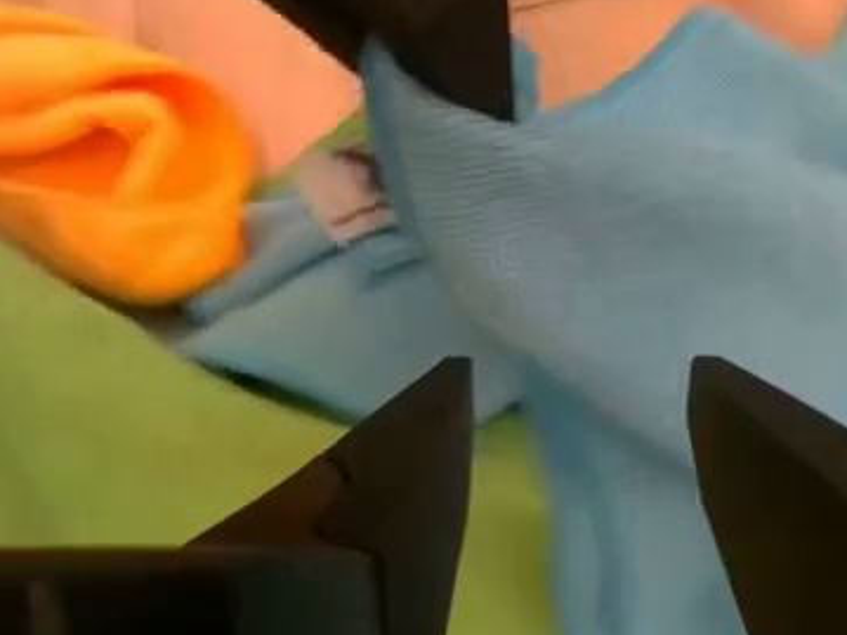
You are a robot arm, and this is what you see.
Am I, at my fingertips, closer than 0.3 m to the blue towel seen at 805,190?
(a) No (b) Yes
(b)
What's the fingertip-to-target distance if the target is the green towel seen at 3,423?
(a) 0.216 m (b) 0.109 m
(a)
